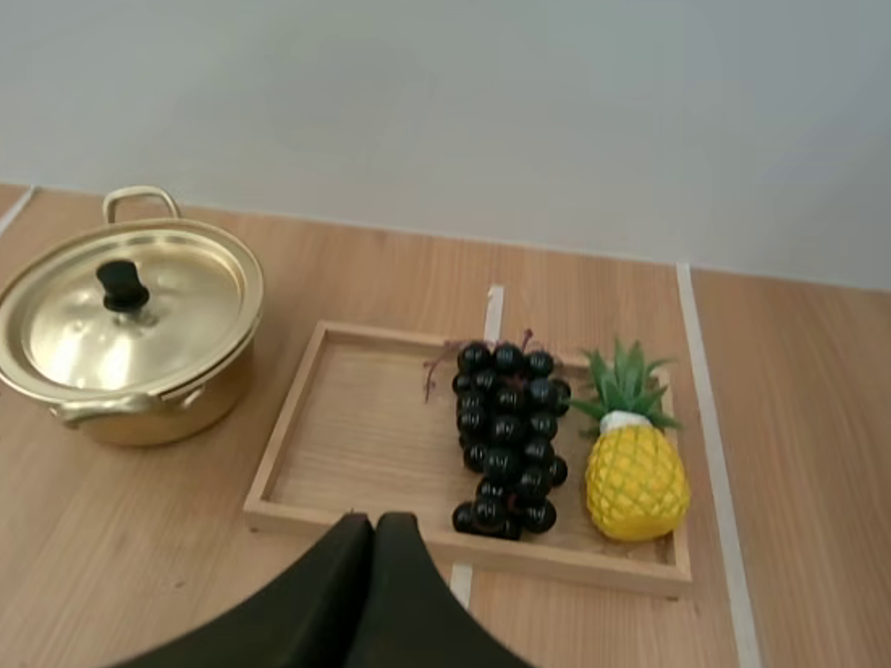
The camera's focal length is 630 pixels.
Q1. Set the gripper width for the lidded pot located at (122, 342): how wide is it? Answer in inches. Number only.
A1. 6.6

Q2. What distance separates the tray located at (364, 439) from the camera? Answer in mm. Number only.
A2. 420

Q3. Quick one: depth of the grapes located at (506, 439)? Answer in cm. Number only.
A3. 37.0

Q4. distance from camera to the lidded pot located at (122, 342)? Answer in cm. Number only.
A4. 37.8

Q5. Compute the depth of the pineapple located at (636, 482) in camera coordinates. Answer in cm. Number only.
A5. 34.4

